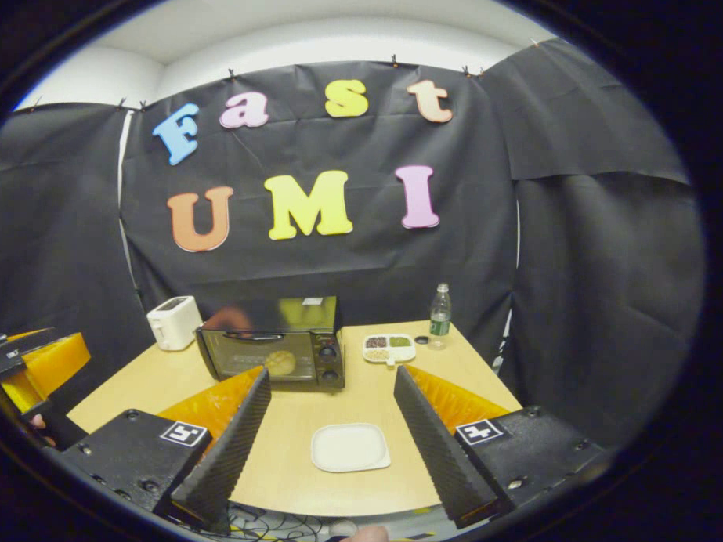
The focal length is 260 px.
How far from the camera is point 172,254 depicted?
34.02 inches

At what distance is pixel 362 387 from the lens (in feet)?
1.848

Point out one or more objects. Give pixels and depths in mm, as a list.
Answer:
- plastic bottle [439, 309]: 686 mm
- empty white plate [349, 446]: 369 mm
- divided snack dish [388, 347]: 719 mm
- food [280, 363]: 528 mm

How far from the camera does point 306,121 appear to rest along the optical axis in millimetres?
920

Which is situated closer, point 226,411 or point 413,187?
point 226,411

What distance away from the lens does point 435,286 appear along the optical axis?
3.502 feet

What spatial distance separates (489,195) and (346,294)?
2.743 ft

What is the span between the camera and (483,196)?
3.321ft

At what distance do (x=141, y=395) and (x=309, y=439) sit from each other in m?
0.515

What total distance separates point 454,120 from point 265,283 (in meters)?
1.259

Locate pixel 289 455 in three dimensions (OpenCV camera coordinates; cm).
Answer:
(-12.1, 40.0, 33.9)

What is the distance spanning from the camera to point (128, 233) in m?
0.740

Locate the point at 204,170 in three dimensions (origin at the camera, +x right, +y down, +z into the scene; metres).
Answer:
(-0.671, -0.514, 0.866)

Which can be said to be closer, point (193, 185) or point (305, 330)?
point (305, 330)

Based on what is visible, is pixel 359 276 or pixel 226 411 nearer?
pixel 226 411

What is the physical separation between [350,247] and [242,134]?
77.4cm

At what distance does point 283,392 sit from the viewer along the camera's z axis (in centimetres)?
53.9

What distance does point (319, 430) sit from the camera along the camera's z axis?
0.413 meters
